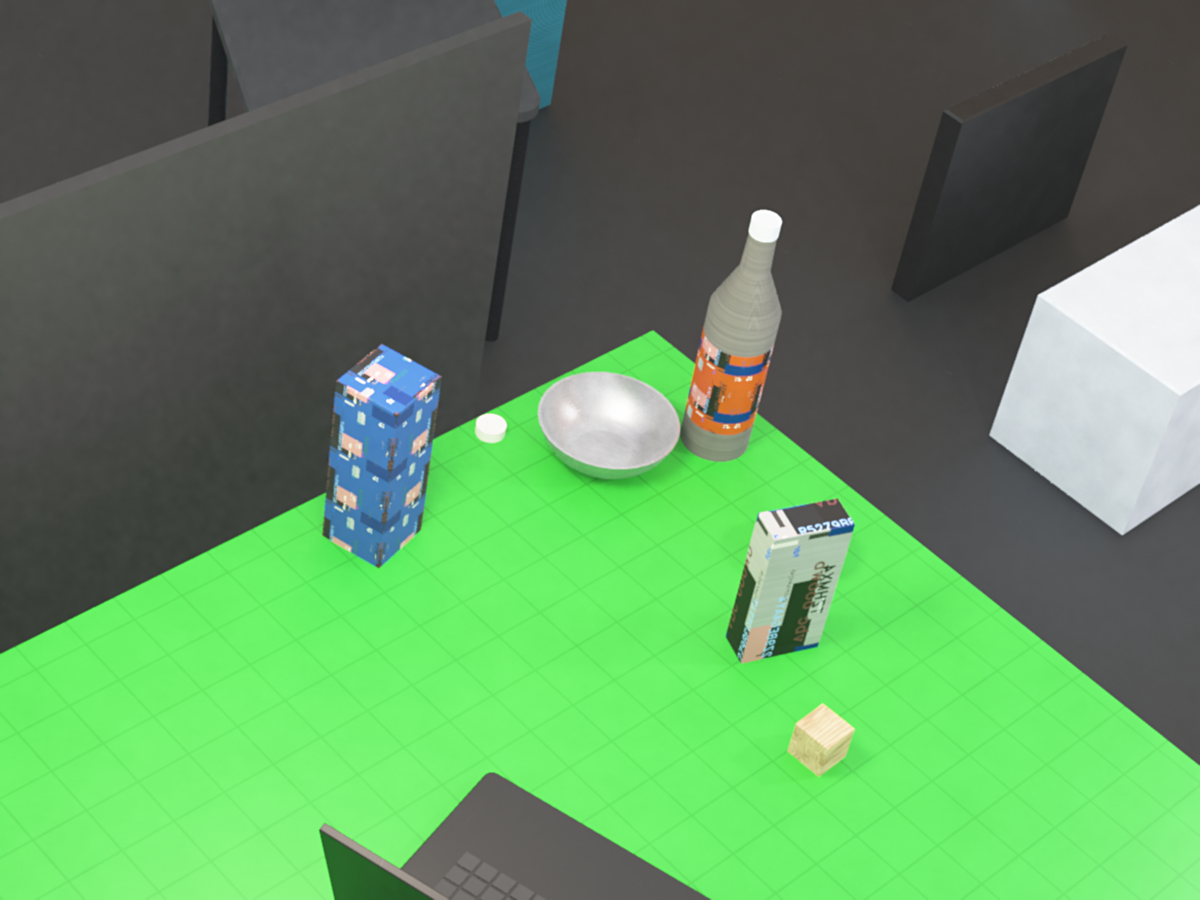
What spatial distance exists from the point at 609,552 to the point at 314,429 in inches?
21.93

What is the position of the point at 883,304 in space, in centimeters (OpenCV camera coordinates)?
(48.4, -24.9, 402.6)

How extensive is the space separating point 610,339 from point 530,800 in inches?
69.72

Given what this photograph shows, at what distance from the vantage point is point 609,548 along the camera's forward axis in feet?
7.96

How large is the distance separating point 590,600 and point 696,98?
219.9 cm

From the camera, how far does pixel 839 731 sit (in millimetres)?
2234

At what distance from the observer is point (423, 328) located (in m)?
2.87

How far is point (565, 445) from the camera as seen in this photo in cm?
252.4

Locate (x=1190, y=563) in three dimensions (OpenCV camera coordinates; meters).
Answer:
(0.917, 0.176, 3.658)

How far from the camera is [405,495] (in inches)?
91.62

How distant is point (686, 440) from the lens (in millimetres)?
2552

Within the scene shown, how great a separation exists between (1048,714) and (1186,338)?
4.528ft

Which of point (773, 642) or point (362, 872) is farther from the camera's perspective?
point (773, 642)

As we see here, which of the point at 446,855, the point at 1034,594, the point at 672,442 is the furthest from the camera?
the point at 1034,594

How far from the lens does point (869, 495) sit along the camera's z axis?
12.025 feet

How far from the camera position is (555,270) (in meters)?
3.96

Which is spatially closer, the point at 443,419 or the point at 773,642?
the point at 773,642
